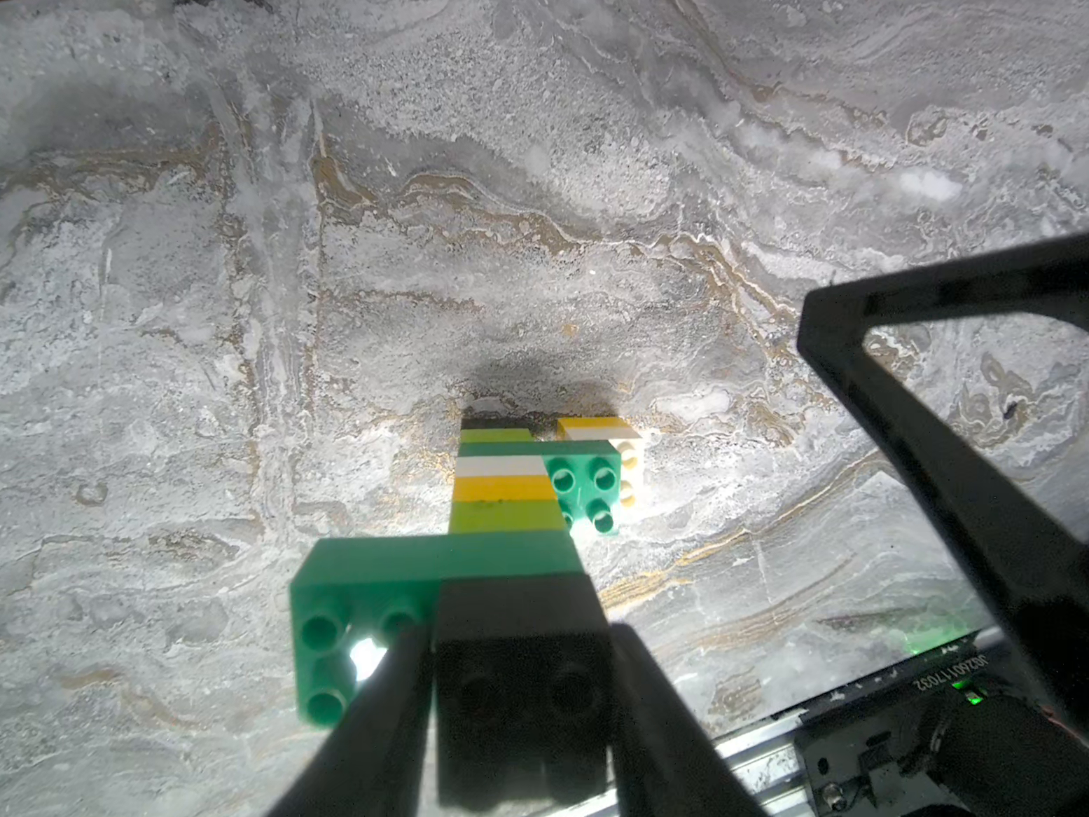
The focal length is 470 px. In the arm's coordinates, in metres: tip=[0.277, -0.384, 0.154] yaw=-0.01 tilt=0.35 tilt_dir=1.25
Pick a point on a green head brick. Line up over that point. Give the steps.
Green head brick: at (368, 582)
Spot straight below the gripper: (488, 455)
Offset right in the image ~ -0.029 m
Offset up in the image ~ 0.016 m, after correcting for the viewing angle (in raw pixels, the point is below the landing spot)
Image right, in the arm's axes = (cos(yaw), sin(yaw)) = (cos(-0.01), sin(-0.01)) = (1.000, -0.010)
Image up, in the arm's axes = (-sin(yaw), cos(yaw)) = (0.010, 1.000)
Move = offset right * image right + offset up * image up = -0.029 * (1.000, -0.010) + 0.016 * (0.010, 1.000) = (-0.029, 0.016) m
Goal = tip + move = (0.277, -0.384) + (-0.029, 0.016) = (0.248, -0.368) m
Distance to move = sqrt((-0.029)**2 + 0.016**2) = 0.033 m
Lined up to begin with (within 0.02 m)? 0.033 >= 0.02, so no
